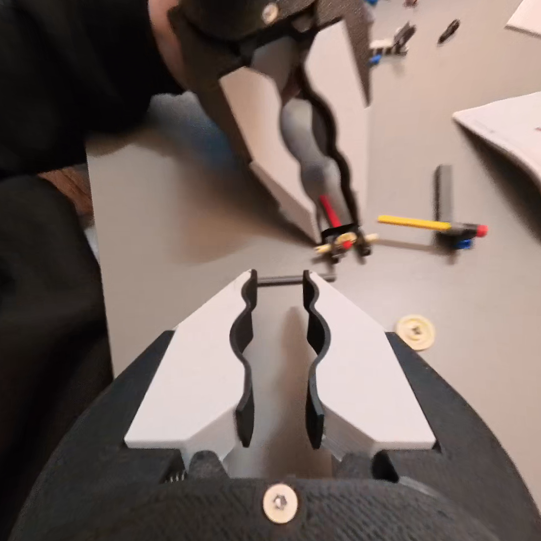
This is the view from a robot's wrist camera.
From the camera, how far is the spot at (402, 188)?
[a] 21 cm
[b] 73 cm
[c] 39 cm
[a]
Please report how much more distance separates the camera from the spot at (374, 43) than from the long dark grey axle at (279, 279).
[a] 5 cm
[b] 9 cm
[b]
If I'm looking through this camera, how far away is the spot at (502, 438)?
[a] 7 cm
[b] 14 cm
[b]
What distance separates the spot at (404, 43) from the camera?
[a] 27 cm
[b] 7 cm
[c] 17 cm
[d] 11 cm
[a]
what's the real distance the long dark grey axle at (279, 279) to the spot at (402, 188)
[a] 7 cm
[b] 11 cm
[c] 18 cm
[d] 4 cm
[b]
